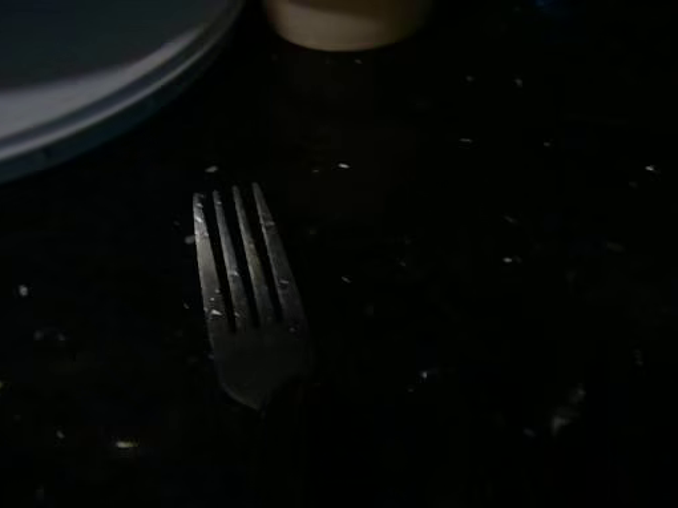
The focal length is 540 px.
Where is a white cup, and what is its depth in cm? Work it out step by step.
Pixel: (326, 25)
Edges: (273, 25), (420, 25)
Apparent span = 420 − 273 = 147 px
Physical span ≈ 5.7 cm
Depth = focal length × physical span ÷ apparent span = 540 × 5.7 ÷ 147 = 20.9 cm
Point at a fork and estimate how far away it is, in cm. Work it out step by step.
Pixel: (261, 342)
Edges: (204, 306), (297, 288)
Apparent span = √((297 − 204)² + (306 − 288)²) = 95 px
Physical span ≈ 2.2 cm
Depth = focal length × physical span ÷ apparent span = 540 × 2.2 ÷ 95 = 12.5 cm
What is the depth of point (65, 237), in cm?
14.4
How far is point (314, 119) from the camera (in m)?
0.185
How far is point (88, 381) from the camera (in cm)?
12.3
